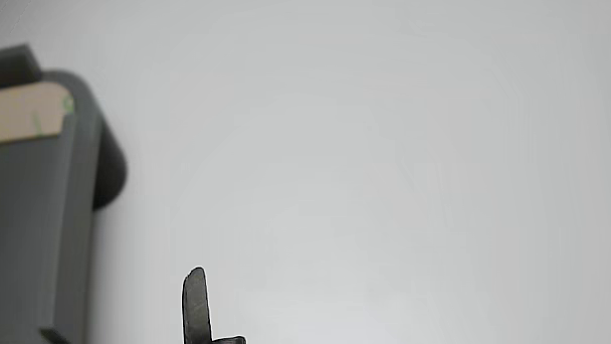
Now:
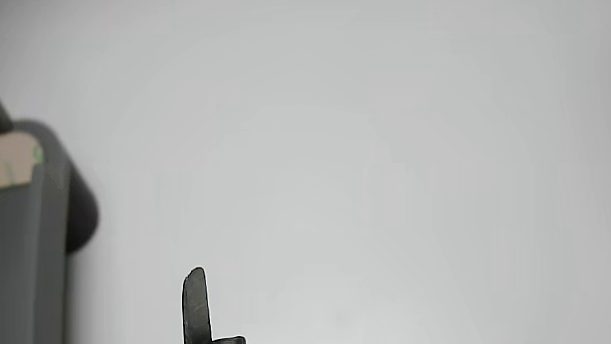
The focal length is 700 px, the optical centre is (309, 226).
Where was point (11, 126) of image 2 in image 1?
[41, 76]
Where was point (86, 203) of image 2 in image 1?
[116, 158]
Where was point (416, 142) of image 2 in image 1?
[460, 115]
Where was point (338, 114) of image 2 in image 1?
[381, 81]
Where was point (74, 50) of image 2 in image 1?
[109, 3]
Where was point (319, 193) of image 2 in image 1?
[359, 160]
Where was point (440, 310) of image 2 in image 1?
[479, 288]
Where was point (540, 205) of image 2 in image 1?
[581, 188]
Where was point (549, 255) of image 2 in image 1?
[588, 239]
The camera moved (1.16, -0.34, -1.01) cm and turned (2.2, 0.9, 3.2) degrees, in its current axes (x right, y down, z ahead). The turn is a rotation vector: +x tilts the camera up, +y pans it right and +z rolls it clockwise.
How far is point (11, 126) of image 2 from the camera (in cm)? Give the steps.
In image 1: (41, 76)
Lens distortion: too large to triangulate
Estimated depth ≈ 30.0 cm
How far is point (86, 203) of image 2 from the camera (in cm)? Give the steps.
In image 1: (116, 158)
Lens distortion: too large to triangulate
Estimated depth ≈ 32.0 cm
